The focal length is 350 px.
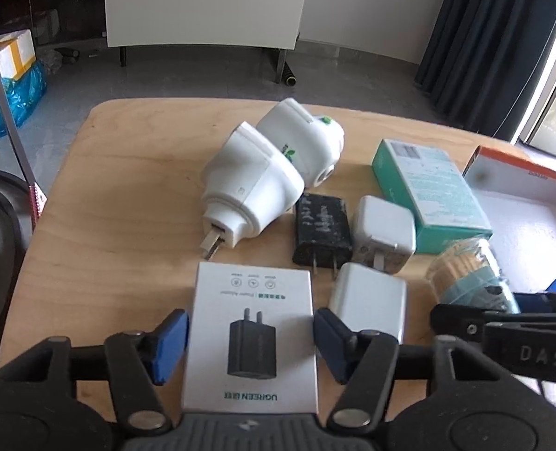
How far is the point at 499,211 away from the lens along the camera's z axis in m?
0.297

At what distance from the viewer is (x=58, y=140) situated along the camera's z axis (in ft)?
2.772

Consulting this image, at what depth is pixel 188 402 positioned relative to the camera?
0.358ft

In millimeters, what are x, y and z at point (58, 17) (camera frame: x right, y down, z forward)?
(-839, -838, 979)

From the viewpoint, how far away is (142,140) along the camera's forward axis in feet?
0.912

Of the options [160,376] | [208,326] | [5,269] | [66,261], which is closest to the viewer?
[160,376]

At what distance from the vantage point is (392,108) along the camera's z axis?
1300 mm

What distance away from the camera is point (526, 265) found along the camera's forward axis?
10.07 inches

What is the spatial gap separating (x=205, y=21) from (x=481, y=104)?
1041mm

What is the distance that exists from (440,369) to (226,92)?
3.937ft

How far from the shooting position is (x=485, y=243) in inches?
7.66

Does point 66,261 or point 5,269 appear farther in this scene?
point 5,269

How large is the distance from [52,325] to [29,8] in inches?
50.16

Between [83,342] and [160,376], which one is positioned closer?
[160,376]

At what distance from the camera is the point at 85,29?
1.058m

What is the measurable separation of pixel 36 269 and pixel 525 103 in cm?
146.5

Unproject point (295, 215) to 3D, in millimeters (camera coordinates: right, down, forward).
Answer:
(11, -6, 221)

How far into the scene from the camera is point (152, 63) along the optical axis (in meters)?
1.225

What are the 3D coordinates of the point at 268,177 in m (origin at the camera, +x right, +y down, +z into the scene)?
(-0.006, -0.028, 0.201)

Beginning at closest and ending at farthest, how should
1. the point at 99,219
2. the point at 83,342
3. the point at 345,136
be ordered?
the point at 83,342 < the point at 99,219 < the point at 345,136

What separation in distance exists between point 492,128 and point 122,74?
140.6cm

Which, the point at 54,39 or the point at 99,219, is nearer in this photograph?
the point at 99,219

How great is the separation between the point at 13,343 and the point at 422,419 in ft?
0.651
